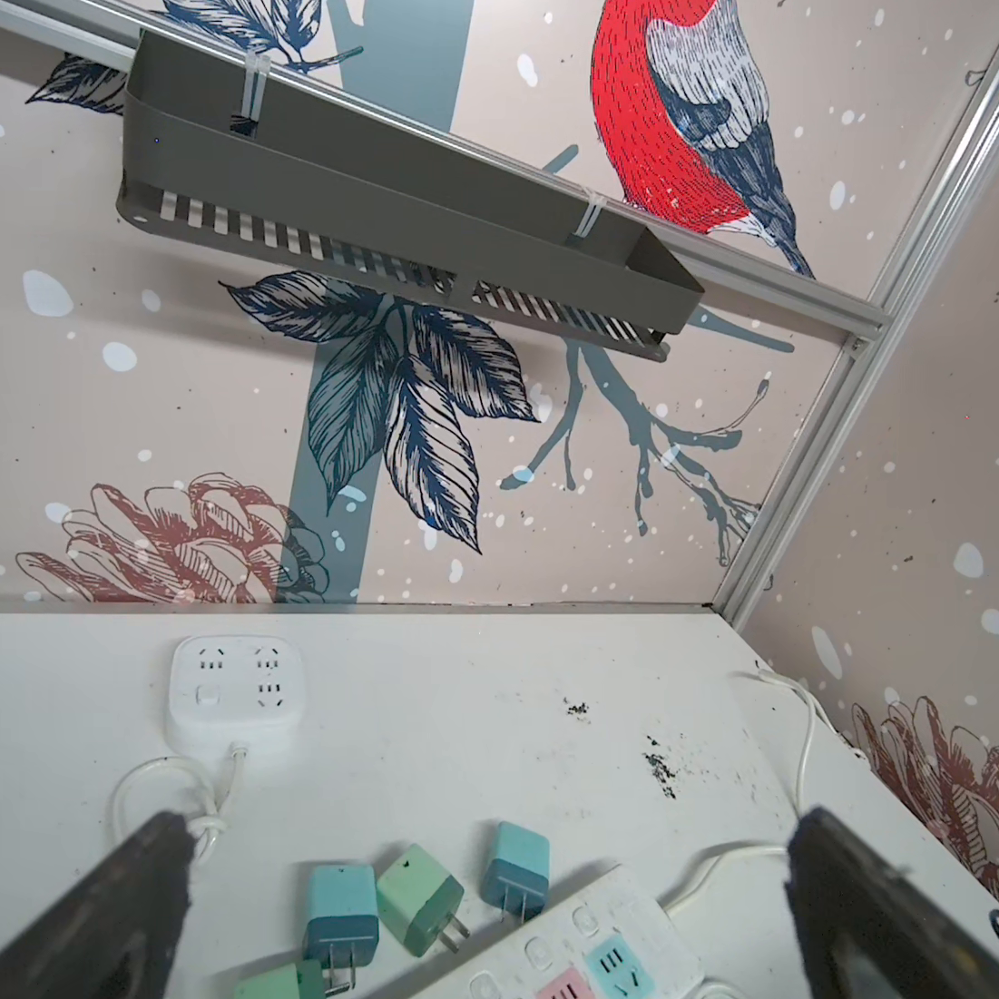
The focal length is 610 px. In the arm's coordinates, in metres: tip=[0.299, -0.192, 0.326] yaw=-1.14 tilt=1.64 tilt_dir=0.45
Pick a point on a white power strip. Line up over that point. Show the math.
White power strip: pixel (583, 981)
Where the gripper would land: below the picture
Gap right in the picture ~ 0.155 m
Gap up in the picture ~ 0.164 m
Picture right, in the arm's axes = (cos(yaw), sin(yaw)) = (cos(-1.14), sin(-1.14)) = (0.418, -0.909)
Picture up, in the arm's axes = (-sin(yaw), cos(yaw)) = (0.909, 0.418)
Move = gap right * picture right + gap up * picture up = 0.155 * (0.418, -0.909) + 0.164 * (0.909, 0.418) = (0.214, -0.072) m
New position = tip + move = (0.299, -0.192) + (0.214, -0.072) = (0.513, -0.264) m
Distance to move = sqrt(0.214**2 + (-0.072)**2) = 0.226 m
Lined up before the move (within 0.02 m)? 0.226 >= 0.02, so no
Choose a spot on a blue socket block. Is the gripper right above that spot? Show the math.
Blue socket block: pixel (517, 878)
Where the gripper would land: below the picture
Gap right in the picture ~ 0.117 m
Gap up in the picture ~ 0.220 m
Picture right, in the arm's axes = (cos(yaw), sin(yaw)) = (cos(-1.14), sin(-1.14)) = (0.418, -0.909)
Picture up, in the arm's axes = (-sin(yaw), cos(yaw)) = (0.909, 0.418)
Move = gap right * picture right + gap up * picture up = 0.117 * (0.418, -0.909) + 0.220 * (0.909, 0.418) = (0.249, -0.014) m
New position = tip + move = (0.299, -0.192) + (0.249, -0.014) = (0.548, -0.206) m
Distance to move = sqrt(0.249**2 + (-0.014)**2) = 0.249 m
Lined up (within 0.02 m)? 0.249 >= 0.02, so no
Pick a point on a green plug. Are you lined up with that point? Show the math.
Green plug: pixel (420, 894)
Where the gripper would land: below the picture
Gap right in the picture ~ 0.050 m
Gap up in the picture ~ 0.196 m
Picture right, in the arm's axes = (cos(yaw), sin(yaw)) = (cos(-1.14), sin(-1.14)) = (0.418, -0.909)
Picture up, in the arm's axes = (-sin(yaw), cos(yaw)) = (0.909, 0.418)
Move = gap right * picture right + gap up * picture up = 0.050 * (0.418, -0.909) + 0.196 * (0.909, 0.418) = (0.199, 0.036) m
New position = tip + move = (0.299, -0.192) + (0.199, 0.036) = (0.498, -0.156) m
Distance to move = sqrt(0.199**2 + 0.036**2) = 0.202 m
Lined up (within 0.02 m)? 0.202 >= 0.02, so no
